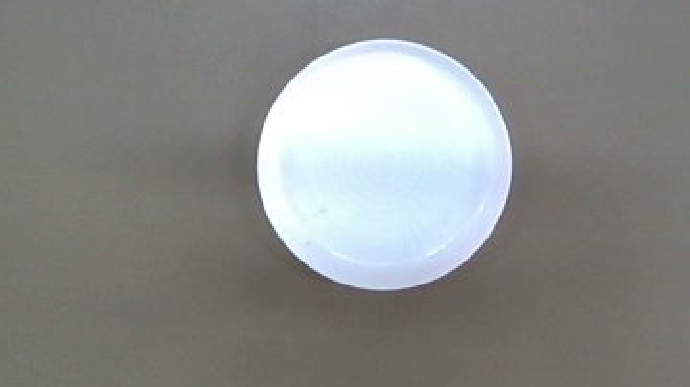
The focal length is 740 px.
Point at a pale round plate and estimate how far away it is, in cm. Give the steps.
Location: (384, 146)
Endpoints: (257, 165), (510, 165)
Span in pixels = 510 - 257 = 253 px
Actual span ≈ 18.5 cm
Depth = focal length · actual span / span in pixels = 740 · 18.5 / 253 = 54.1 cm
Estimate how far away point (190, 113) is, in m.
0.552
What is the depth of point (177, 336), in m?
0.585
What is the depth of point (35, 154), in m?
0.559
